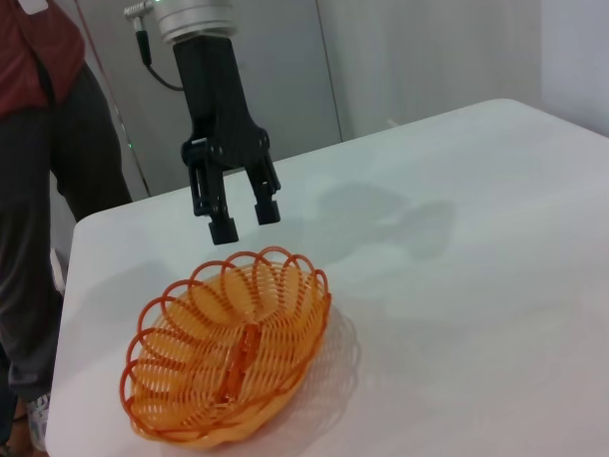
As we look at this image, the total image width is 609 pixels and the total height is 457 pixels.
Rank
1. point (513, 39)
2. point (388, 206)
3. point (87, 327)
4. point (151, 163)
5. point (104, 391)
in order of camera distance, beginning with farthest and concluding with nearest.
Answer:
point (151, 163) > point (513, 39) > point (388, 206) > point (87, 327) > point (104, 391)

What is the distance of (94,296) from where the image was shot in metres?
0.578

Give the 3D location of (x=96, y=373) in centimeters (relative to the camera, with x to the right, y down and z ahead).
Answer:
(-16.3, 11.4, 47.9)

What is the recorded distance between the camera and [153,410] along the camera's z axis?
0.404 metres

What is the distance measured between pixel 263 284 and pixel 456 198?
0.825 feet

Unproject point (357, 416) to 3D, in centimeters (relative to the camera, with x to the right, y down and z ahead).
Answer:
(3.5, 12.3, 39.6)

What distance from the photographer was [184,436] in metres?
0.359

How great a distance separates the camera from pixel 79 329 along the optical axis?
536 mm

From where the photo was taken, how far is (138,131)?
1.672 meters

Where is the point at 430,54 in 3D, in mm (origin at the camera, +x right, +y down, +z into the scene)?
(234, -323, 1123)

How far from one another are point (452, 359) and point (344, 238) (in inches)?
7.78

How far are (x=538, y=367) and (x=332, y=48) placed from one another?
1.375 meters

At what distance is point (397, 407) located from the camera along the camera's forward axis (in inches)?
15.63

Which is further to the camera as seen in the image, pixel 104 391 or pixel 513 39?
pixel 513 39

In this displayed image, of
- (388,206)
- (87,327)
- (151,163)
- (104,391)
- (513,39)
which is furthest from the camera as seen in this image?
(151,163)

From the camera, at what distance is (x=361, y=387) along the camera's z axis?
41.8 centimetres

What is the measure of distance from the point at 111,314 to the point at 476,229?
34.5 cm

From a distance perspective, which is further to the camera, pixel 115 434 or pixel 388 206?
pixel 388 206

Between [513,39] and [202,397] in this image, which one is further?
[513,39]

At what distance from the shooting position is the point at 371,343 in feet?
1.494

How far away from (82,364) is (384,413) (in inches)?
9.86

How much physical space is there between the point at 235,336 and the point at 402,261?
0.555ft

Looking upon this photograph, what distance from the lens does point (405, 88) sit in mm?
1275
